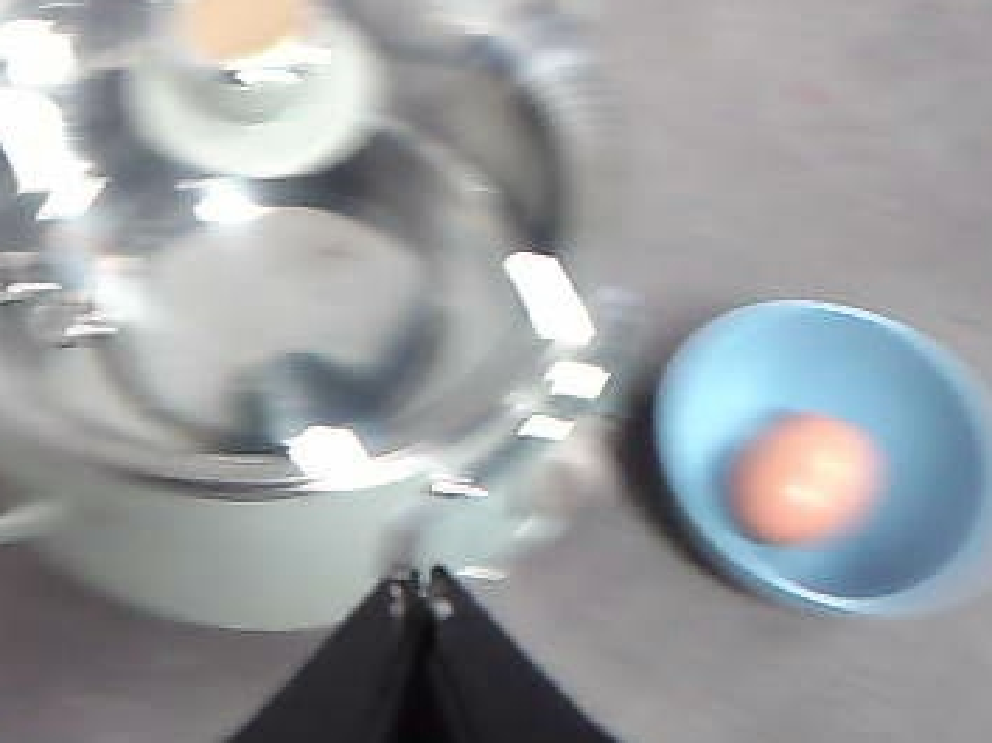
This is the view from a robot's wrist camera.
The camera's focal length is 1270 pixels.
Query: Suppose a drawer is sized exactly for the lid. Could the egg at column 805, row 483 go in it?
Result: yes
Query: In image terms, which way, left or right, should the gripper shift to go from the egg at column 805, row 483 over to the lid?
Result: left
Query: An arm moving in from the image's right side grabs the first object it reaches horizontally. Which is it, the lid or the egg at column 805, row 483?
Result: the egg
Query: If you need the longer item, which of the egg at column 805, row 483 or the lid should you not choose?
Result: the egg
